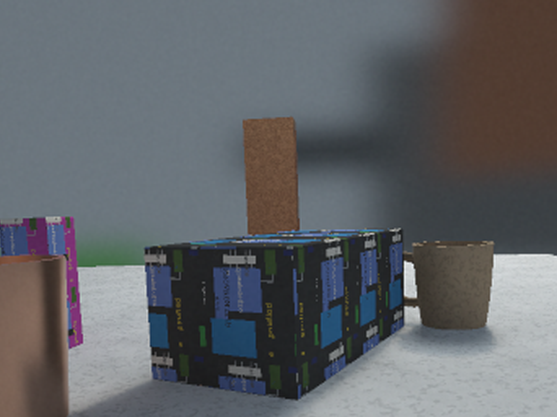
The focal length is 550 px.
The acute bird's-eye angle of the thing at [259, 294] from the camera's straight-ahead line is 30 deg.
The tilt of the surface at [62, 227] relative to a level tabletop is 90 deg.
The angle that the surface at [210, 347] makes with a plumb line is 0 deg.
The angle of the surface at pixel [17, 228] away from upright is 0 deg.
